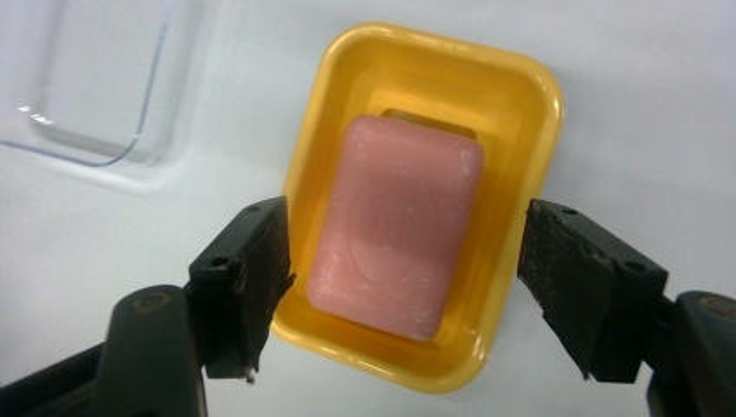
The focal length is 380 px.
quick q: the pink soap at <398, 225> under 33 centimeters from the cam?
Yes.
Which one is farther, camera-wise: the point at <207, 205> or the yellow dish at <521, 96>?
The point at <207, 205>.
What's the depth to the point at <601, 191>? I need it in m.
About 0.164 meters.
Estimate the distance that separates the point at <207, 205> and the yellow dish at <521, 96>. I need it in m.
About 0.154 meters.
